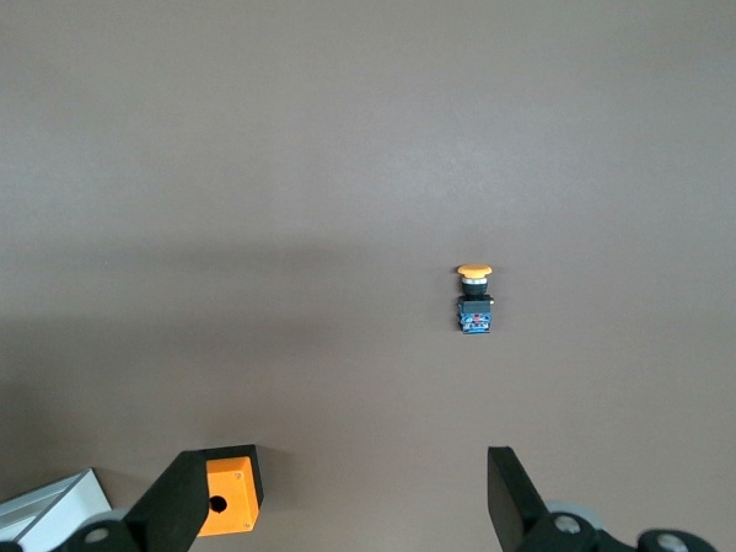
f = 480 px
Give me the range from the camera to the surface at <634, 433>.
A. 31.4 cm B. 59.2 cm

B. 59.2 cm

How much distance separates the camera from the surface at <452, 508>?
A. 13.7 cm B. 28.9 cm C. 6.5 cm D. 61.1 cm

D. 61.1 cm

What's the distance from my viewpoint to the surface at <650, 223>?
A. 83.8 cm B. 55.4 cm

B. 55.4 cm

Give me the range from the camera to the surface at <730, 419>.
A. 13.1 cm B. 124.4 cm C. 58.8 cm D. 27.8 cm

C. 58.8 cm

